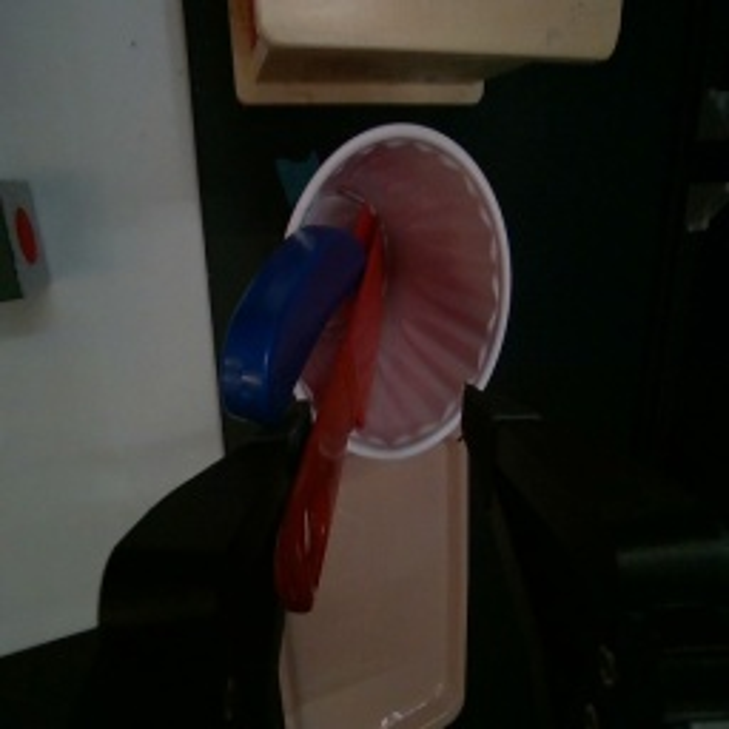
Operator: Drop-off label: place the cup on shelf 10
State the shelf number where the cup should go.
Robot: Shelf 10
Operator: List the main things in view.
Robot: White-rimmed cup, red utensil, blue-handled item, beige tray, tan box-like object, black gripper
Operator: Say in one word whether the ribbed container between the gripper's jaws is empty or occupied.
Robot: Occupied
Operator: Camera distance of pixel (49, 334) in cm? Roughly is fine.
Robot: Close to 24 cm.
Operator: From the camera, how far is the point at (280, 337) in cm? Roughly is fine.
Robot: Approximately 16 cm.
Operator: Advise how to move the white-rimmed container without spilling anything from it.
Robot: Grip it firmly by the rim and keep it level so the items inside don't tip out.
